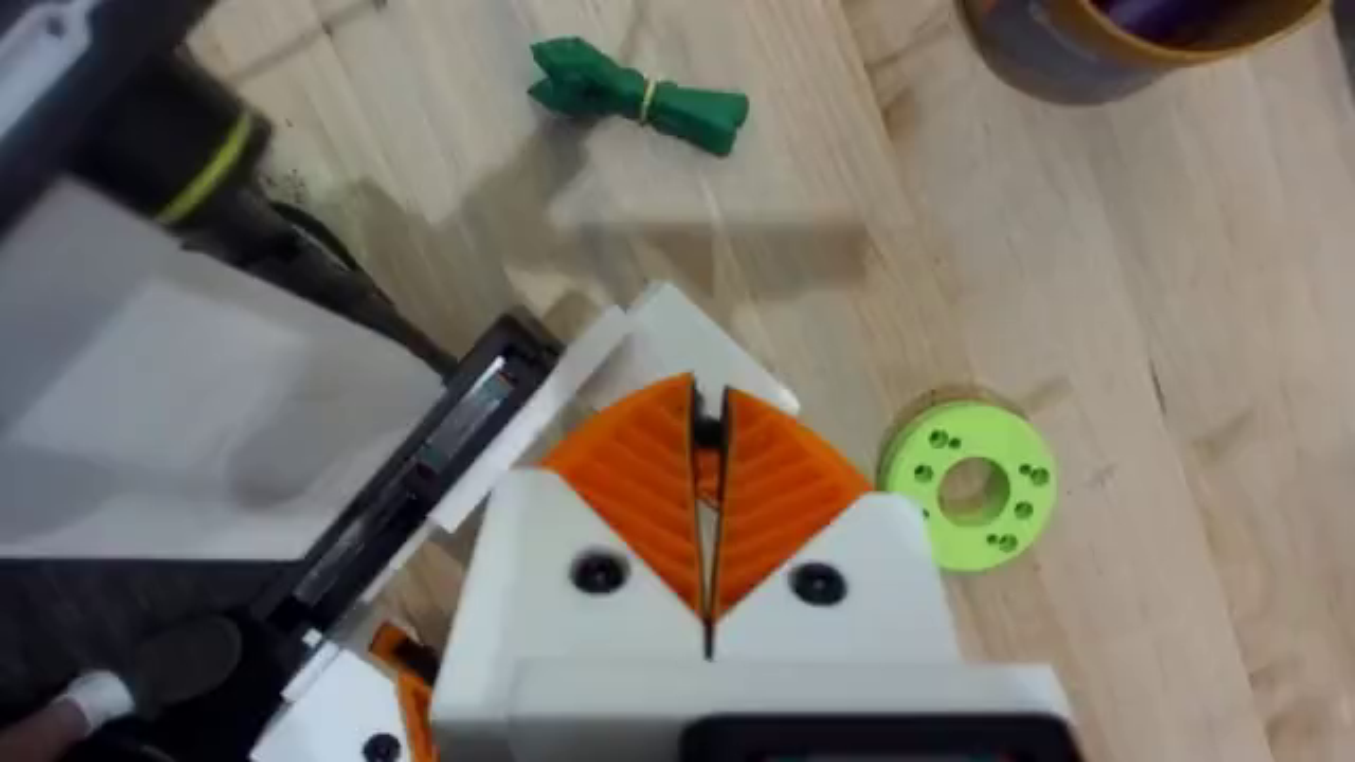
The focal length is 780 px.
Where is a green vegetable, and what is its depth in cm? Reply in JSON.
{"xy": [634, 96], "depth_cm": 34.1}
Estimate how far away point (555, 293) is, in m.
0.379
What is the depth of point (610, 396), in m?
0.202
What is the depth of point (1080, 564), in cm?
42.1
